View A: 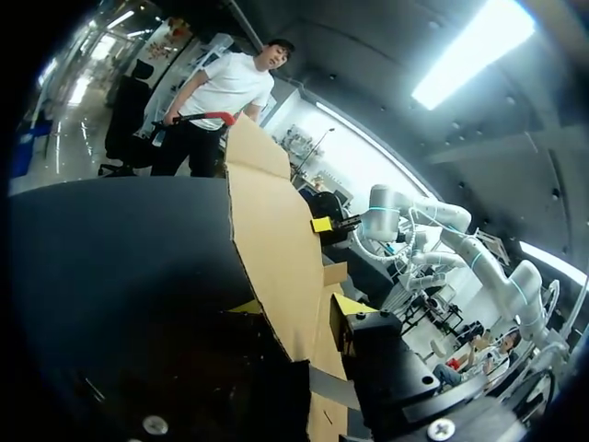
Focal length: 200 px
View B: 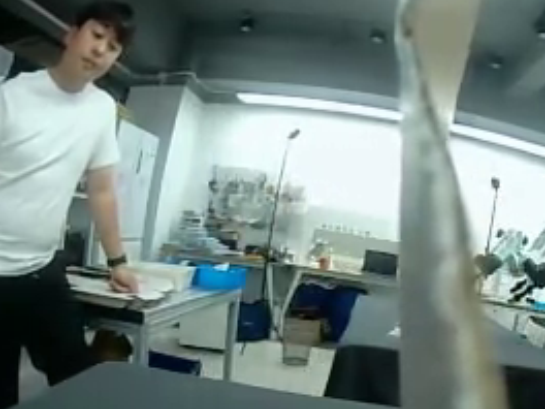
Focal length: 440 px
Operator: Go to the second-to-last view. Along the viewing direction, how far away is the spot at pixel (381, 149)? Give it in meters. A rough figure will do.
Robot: 4.0 m
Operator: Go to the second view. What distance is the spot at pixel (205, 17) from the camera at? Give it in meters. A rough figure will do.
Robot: 4.6 m
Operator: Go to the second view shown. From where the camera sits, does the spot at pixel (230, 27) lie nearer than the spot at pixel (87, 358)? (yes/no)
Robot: no
